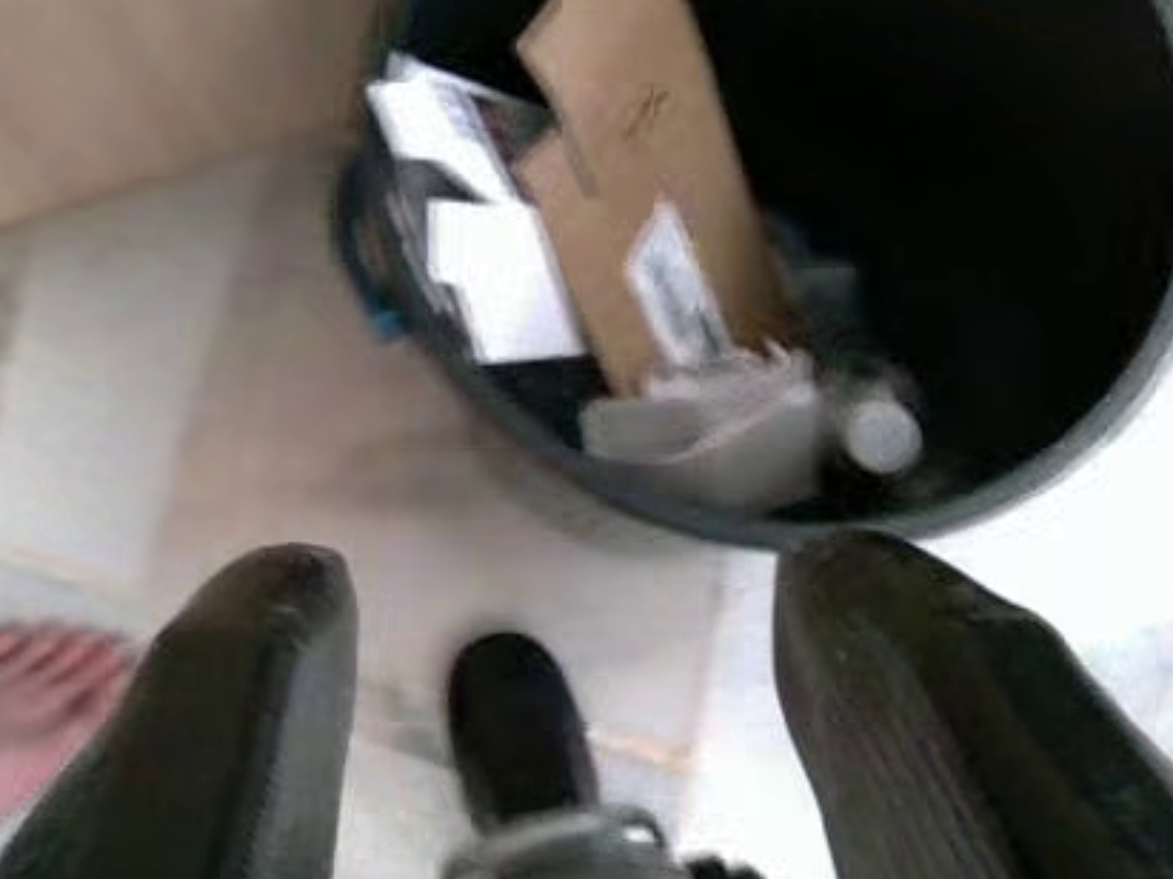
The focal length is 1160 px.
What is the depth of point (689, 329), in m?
0.524
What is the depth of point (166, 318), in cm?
70.3
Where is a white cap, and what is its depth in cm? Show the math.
Pixel: (880, 435)
Opposite edges: (849, 405), (910, 466)
Span in pixels = sqrt((910 - 849)^2 + (466 - 405)^2) = 86 px
True span ≈ 3.8 cm
Distance from the camera = focal length * true span / span in pixels = 1160 * 3.8 / 86 = 51.3 cm
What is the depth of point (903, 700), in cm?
7.5
